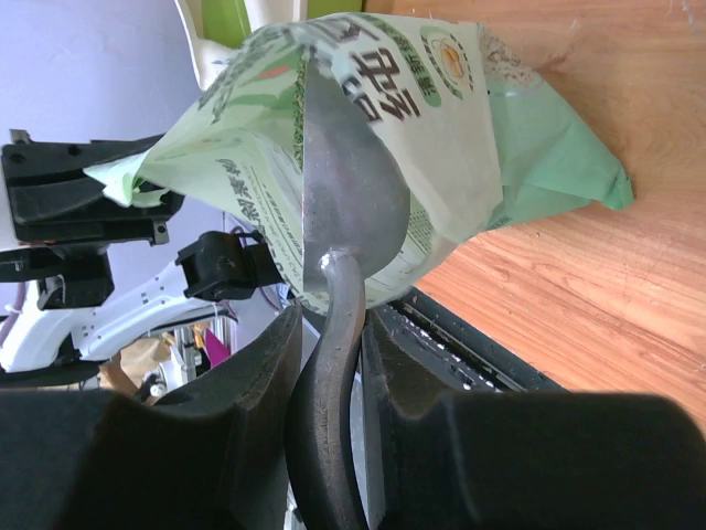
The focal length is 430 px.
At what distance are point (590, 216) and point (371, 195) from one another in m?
0.185

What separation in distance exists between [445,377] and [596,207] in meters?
0.211

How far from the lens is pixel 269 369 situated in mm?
91

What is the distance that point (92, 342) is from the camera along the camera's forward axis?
565 mm

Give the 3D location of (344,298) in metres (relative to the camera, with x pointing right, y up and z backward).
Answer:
(-0.002, -0.011, -0.130)

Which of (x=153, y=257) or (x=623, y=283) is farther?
(x=153, y=257)

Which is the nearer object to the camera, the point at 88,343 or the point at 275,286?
the point at 88,343

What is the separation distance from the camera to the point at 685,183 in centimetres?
22.1

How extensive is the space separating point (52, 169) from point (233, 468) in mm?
289

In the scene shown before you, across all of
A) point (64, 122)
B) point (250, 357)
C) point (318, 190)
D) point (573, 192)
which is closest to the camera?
point (250, 357)

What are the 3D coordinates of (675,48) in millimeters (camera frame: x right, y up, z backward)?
(165, 108, -215)

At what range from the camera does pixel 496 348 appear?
0.357 m

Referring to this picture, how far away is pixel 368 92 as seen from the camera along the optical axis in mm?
149

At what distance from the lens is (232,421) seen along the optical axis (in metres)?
0.061

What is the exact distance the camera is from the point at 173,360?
1536 mm

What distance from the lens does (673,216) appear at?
0.228 meters

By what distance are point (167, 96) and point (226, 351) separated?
594mm

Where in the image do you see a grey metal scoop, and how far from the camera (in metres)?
[343,194], 0.144 metres
